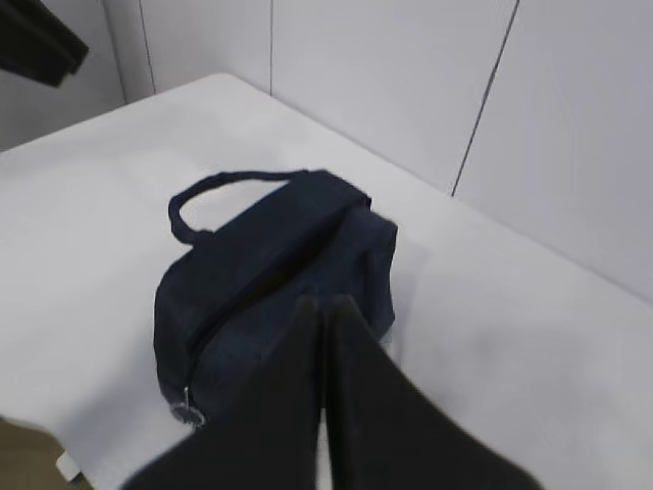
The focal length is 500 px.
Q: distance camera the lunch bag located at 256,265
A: Approximately 39.3cm
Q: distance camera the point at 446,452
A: Approximately 6.2cm
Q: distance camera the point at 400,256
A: Approximately 67.1cm
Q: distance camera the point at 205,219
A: Approximately 69.3cm
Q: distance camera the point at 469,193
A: Approximately 75.3cm
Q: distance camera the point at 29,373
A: Approximately 51.1cm
